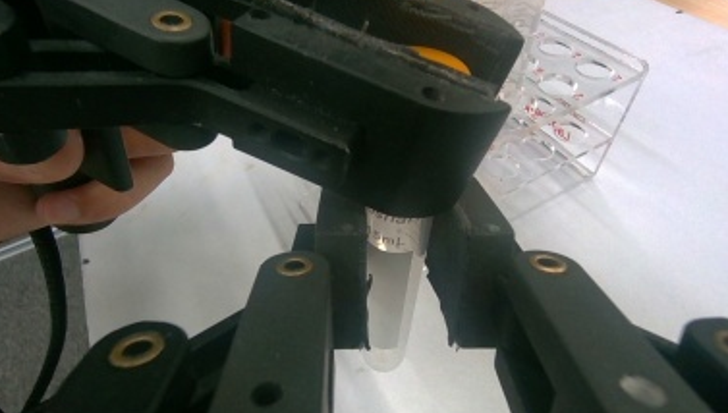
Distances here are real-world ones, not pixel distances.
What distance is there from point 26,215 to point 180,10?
0.108 meters

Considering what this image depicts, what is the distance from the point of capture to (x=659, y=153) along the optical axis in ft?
0.826

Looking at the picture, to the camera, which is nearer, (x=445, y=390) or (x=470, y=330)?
(x=470, y=330)

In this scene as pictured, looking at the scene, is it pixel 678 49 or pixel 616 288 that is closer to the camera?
pixel 616 288

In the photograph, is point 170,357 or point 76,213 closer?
point 170,357

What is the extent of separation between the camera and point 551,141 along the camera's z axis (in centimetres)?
24.5

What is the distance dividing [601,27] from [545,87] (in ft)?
0.725

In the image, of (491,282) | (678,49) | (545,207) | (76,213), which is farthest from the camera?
(678,49)

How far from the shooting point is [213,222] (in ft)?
0.787

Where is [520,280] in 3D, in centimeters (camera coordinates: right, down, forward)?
(2.7, 1.3, 7.1)

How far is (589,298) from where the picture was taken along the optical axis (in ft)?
0.212

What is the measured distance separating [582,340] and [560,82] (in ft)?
0.552

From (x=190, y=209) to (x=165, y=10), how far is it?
7.24 inches

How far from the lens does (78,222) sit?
0.133 meters

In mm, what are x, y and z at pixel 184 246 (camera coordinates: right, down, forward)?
(-98, 22, 230)

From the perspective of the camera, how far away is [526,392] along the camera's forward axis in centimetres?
7.0

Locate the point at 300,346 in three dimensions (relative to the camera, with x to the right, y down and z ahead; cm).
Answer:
(-0.8, 1.9, 5.6)

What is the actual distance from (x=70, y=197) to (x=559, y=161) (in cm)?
23.7

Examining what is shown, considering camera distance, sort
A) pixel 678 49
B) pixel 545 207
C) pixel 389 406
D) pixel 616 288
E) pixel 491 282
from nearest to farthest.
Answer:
pixel 491 282 → pixel 389 406 → pixel 616 288 → pixel 545 207 → pixel 678 49

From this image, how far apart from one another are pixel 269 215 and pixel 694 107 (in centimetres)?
28.7

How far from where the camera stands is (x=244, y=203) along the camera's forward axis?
24.8 centimetres

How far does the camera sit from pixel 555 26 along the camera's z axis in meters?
0.218

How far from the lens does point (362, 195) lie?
0.281ft
